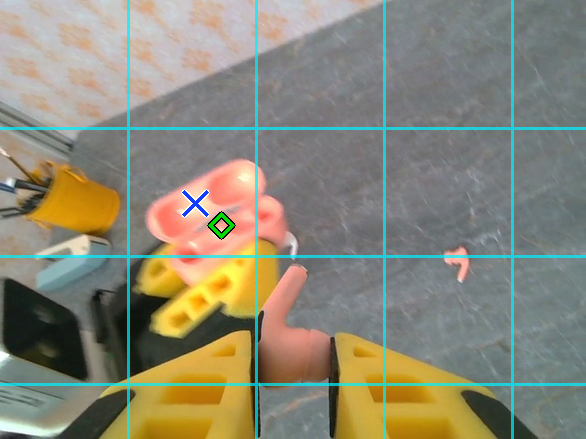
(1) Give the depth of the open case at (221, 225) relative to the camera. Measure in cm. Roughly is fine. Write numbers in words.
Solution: eighteen centimetres
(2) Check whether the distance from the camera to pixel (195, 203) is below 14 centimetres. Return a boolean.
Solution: false
